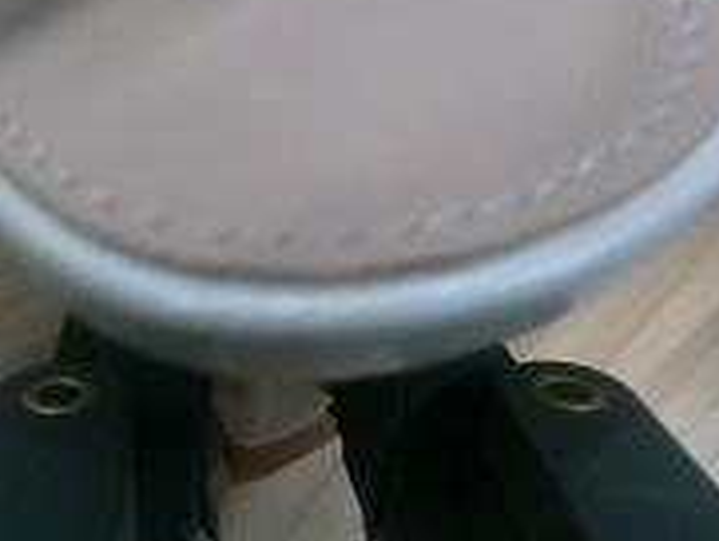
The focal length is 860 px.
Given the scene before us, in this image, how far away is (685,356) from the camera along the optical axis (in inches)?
5.60

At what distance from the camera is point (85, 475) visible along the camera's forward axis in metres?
0.065

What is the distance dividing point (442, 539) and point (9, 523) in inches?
1.86

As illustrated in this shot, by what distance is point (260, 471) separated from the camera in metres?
0.114

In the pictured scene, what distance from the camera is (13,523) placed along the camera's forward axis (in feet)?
0.193

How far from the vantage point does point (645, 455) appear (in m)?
0.075

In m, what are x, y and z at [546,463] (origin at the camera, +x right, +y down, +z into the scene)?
(0.014, 0.015, 0.072)

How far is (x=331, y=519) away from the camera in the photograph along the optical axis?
0.118m

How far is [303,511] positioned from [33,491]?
2.34 inches

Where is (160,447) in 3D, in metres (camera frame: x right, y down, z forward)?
(-0.019, 0.017, 0.081)

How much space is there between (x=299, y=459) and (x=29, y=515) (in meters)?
0.058

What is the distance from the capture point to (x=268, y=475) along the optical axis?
11.4cm

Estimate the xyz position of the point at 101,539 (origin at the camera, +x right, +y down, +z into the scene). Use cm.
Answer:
(-1.8, 1.9, 5.9)

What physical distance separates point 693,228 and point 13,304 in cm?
11.0

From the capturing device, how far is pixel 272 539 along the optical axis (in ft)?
0.376

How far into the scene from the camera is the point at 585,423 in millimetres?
78
